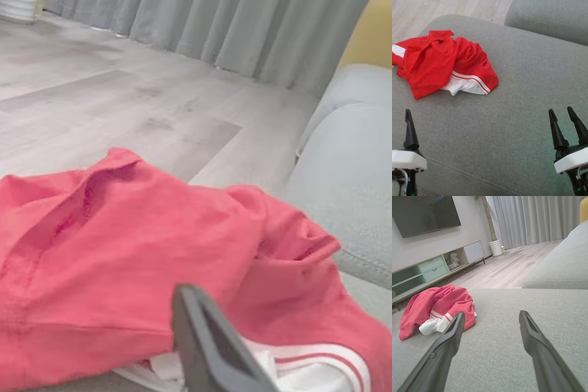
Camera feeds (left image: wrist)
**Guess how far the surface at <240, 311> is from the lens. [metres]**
Around 0.326 m.

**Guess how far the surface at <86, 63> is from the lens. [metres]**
Around 2.837 m.

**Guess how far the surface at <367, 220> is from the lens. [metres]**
Around 0.756 m.

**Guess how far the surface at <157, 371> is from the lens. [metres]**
Around 0.278 m.

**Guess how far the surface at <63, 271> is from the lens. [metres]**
Around 0.277 m.

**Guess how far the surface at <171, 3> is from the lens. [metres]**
Around 3.849 m.

